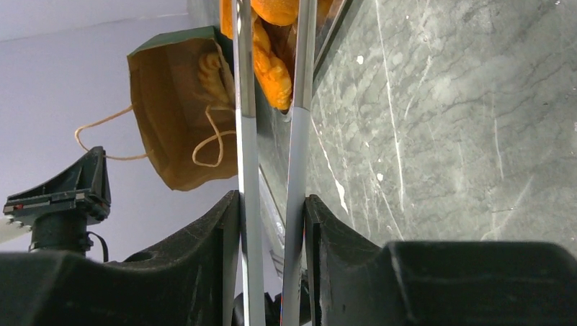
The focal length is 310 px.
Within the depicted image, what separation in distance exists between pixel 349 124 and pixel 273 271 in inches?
24.78

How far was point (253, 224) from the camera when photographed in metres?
0.128

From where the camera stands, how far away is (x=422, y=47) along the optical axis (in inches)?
7.00

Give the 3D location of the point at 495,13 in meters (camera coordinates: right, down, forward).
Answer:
(0.091, -0.066, 0.136)

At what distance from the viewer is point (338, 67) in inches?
10.34

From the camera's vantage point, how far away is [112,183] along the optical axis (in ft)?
2.464

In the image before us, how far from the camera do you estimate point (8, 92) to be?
28.61 inches

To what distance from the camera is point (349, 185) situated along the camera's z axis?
1.024ft

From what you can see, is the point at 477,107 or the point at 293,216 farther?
the point at 477,107

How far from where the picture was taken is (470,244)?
0.035 m

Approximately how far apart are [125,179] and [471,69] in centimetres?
78.4

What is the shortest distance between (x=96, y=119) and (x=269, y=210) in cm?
49.4

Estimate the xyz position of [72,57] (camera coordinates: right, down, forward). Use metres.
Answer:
(-0.545, -0.265, 0.777)

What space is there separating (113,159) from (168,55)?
32.9 centimetres

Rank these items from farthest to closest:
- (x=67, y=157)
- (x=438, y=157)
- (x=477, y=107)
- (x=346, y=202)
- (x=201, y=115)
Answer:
(x=67, y=157) → (x=201, y=115) → (x=346, y=202) → (x=438, y=157) → (x=477, y=107)

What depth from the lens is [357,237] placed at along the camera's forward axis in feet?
0.299

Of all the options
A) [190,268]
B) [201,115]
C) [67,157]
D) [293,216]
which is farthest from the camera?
[67,157]

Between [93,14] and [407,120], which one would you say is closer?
[407,120]

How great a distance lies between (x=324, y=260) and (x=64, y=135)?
86.1cm

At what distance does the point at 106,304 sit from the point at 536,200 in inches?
6.88

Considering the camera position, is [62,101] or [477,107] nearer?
[477,107]

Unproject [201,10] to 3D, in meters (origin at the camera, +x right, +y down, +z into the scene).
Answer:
(-0.192, -0.337, 0.684)

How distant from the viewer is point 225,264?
10.7 centimetres
